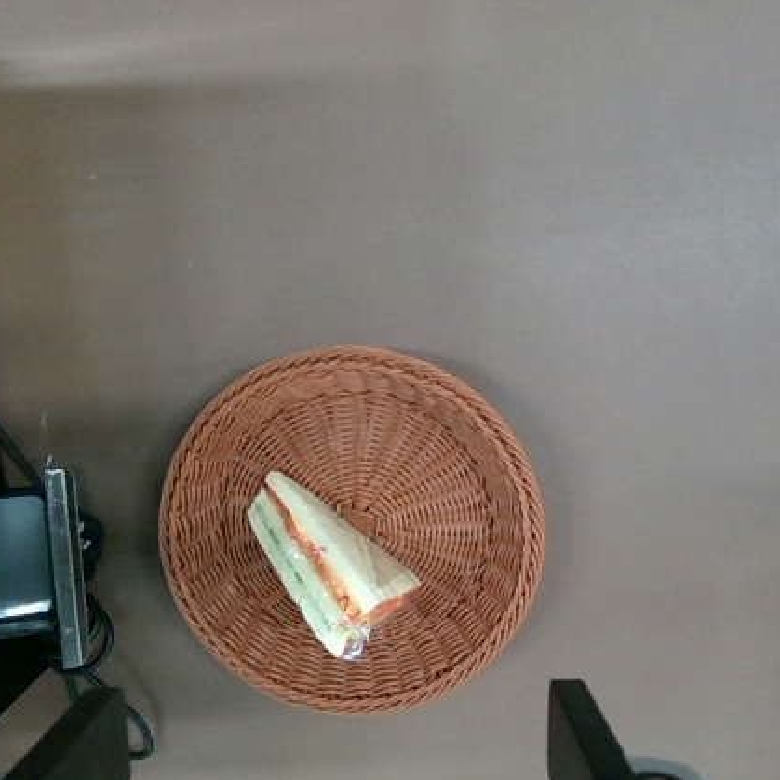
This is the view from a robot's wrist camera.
- sensor-to-sandwich distance: 513 millimeters
- width across the basket: 295 millimeters
- estimated depth of the basket: 554 millimeters
